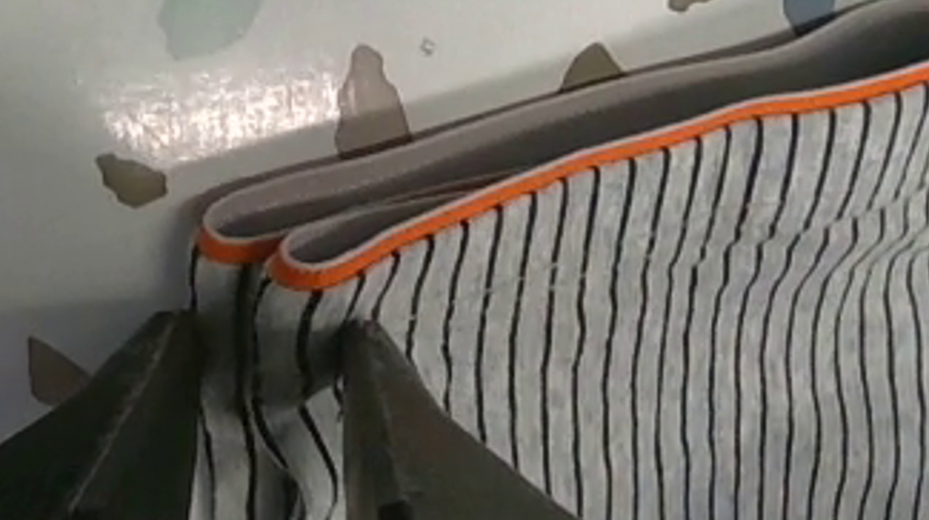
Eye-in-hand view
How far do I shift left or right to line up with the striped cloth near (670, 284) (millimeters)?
right 65 millimeters

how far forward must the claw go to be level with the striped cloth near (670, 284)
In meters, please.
0.027 meters

